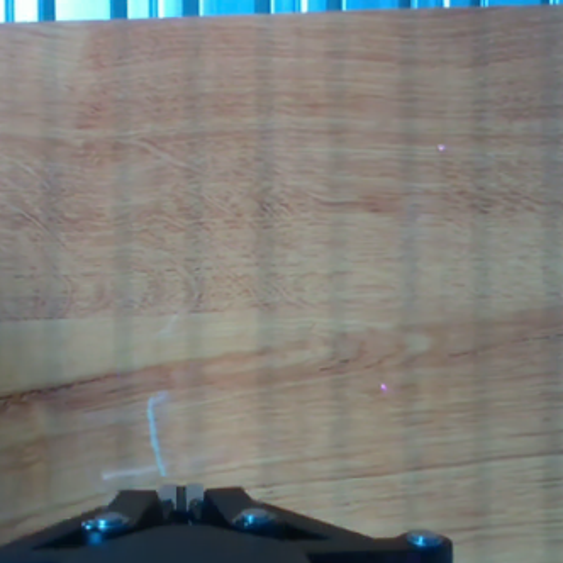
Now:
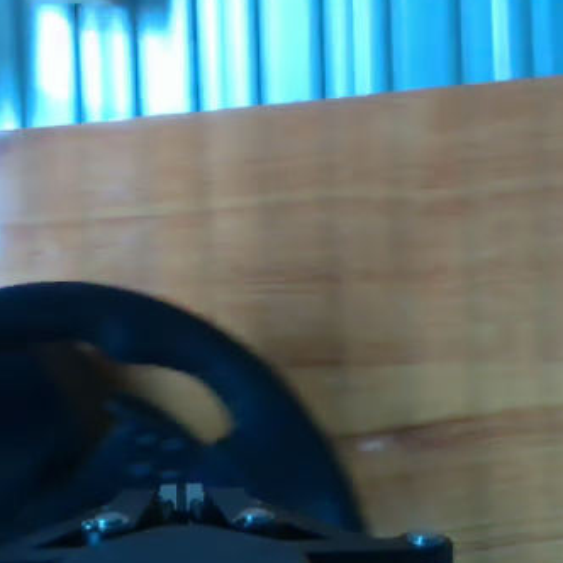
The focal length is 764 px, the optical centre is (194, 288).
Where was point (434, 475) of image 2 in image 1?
[80, 437]
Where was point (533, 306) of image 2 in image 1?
[181, 256]
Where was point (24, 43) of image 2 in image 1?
out of view
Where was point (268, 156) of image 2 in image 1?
out of view
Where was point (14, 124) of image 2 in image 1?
out of view
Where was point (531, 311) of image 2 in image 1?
[179, 261]
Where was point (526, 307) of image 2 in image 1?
[175, 258]
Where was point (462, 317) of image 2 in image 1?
[111, 268]
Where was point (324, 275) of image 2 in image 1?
out of view
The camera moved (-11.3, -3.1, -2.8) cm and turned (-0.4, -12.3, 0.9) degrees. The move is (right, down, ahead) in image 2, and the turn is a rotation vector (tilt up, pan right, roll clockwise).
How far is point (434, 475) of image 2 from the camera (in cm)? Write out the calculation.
Same point in image 1: (80, 437)
Lens distortion: small
With the camera's turn undone = (80, 437) rotated by (0.4, 12.3, -0.9) degrees = (247, 431)
Shift in x = 247 - 434 = -187 px
Pixels from centre = 247 - 194 = 53 px
Depth = (focal length * move right - pixels from centre * move ahead) / shift = (764 * (-11.3) - 53 * (-2.8)) / (-187) = (-8633.2 - (-148.4)) / (-187) = -8484.8 / (-187) = 45.4 cm
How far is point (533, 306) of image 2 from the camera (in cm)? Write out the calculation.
Same point in image 1: (181, 256)
Lens distortion: small
With the camera's turn undone = (181, 256) rotated by (0.4, 12.3, -0.9) degrees = (346, 249)
Shift in x = 346 - 533 = -187 px
Pixels from centre = 346 - 194 = 152 px
Depth = (focal length * move right - pixels from centre * move ahead) / shift = (764 * (-11.3) - 152 * (-2.8)) / (-187) = (-8633.2 - (-425.6)) / (-187) = -8207.6 / (-187) = 43.9 cm
